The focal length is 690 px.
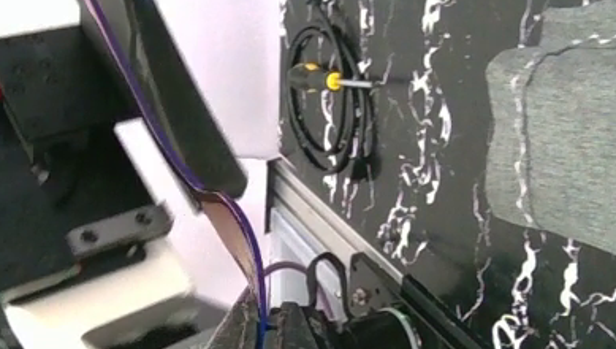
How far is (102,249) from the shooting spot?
22.7cm

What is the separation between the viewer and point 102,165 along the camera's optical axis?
249mm

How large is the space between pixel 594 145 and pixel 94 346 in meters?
0.237

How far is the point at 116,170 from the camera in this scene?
0.250 meters

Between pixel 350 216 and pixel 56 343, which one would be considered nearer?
pixel 56 343

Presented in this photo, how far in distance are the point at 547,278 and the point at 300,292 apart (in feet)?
1.305

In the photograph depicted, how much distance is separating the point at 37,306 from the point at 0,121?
0.069 m

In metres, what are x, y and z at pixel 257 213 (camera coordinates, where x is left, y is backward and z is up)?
(0.060, -0.804, -0.047)

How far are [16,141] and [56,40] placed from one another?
1.80 inches

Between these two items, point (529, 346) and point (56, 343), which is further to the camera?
point (529, 346)

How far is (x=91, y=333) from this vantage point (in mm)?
210

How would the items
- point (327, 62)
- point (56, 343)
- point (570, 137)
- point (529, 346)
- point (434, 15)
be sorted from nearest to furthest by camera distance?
point (56, 343)
point (570, 137)
point (529, 346)
point (434, 15)
point (327, 62)

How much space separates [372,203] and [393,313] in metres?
0.097

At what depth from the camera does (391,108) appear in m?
0.544

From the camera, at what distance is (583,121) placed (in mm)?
318

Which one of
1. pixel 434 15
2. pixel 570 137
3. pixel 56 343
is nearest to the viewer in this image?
pixel 56 343

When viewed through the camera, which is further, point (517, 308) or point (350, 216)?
point (350, 216)

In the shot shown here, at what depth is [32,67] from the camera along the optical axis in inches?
9.83

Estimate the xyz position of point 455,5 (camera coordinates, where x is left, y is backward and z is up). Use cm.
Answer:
(-9.5, -45.7, 10.8)

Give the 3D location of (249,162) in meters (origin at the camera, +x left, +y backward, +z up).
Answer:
(0.065, -0.762, 0.012)

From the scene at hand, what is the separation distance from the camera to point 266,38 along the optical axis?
71.6 cm

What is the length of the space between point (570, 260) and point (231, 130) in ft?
1.387

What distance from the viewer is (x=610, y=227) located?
0.329 meters
